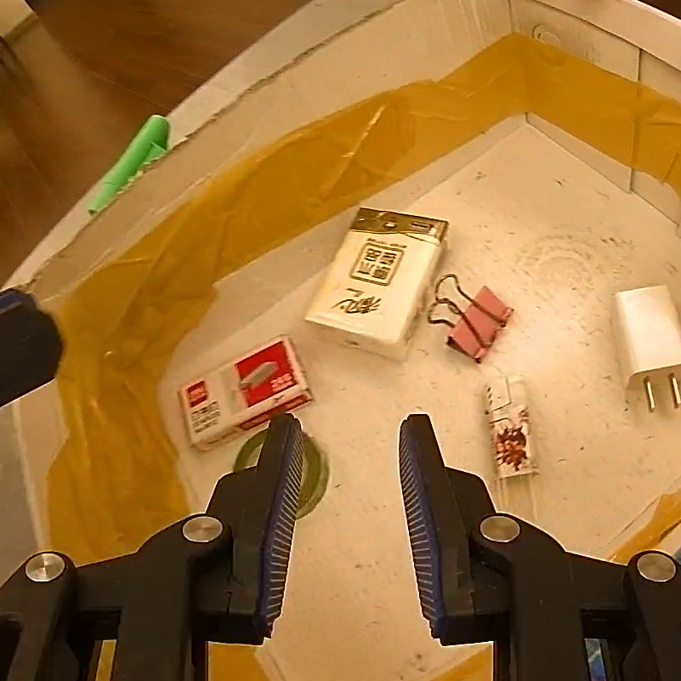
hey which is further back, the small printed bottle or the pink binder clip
the pink binder clip

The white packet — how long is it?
about 78mm

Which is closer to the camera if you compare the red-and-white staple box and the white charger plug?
the white charger plug

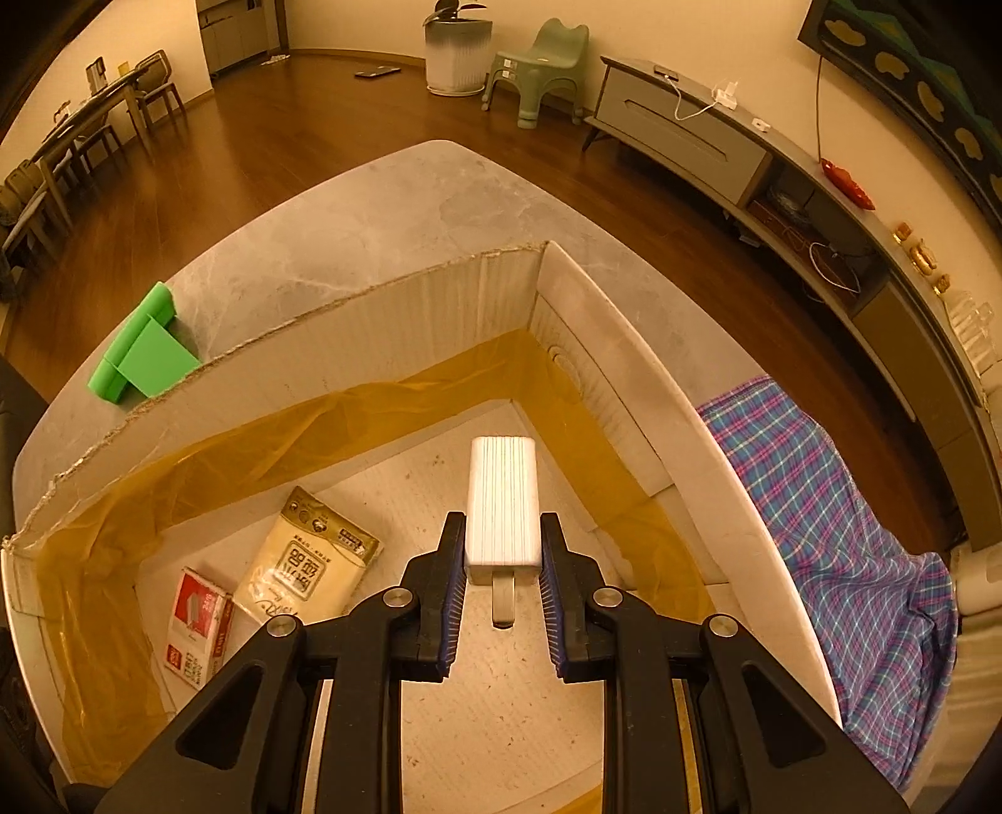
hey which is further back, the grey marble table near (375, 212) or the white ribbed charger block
the grey marble table

